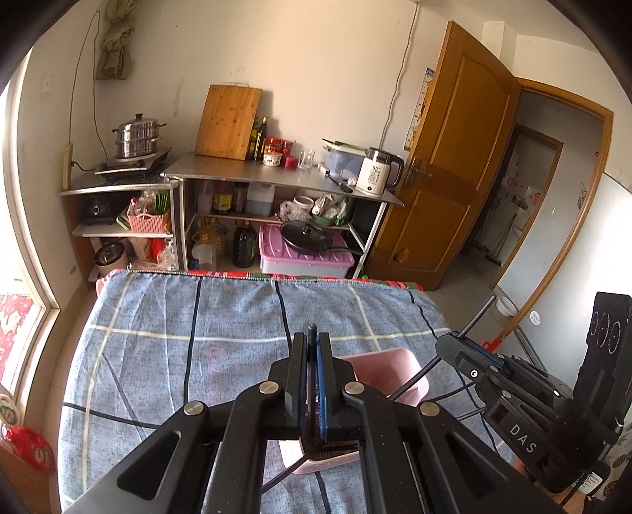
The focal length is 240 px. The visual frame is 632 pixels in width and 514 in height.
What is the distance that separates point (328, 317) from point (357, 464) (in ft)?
0.913

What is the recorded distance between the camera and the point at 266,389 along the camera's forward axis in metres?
0.077

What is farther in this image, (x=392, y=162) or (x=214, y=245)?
(x=214, y=245)

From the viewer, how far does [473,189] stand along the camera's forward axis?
1.343 metres

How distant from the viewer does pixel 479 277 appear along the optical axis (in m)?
2.508

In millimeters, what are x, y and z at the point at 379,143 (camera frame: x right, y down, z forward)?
(436, -883, 1397)

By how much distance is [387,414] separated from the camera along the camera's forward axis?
6.6 cm

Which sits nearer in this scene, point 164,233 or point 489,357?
point 489,357

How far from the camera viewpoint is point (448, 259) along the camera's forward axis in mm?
1740

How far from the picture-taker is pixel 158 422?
0.758ft

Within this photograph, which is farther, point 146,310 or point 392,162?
point 392,162

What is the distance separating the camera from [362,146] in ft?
4.566

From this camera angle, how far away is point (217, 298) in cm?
43.1

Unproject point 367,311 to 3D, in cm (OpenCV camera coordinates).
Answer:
(11.6, 7.3, 50.3)

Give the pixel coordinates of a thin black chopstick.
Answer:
(312,330)

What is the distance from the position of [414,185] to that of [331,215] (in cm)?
55.2

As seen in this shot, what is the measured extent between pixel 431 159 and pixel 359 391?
1460 millimetres

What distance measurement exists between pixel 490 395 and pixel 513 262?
2.951m
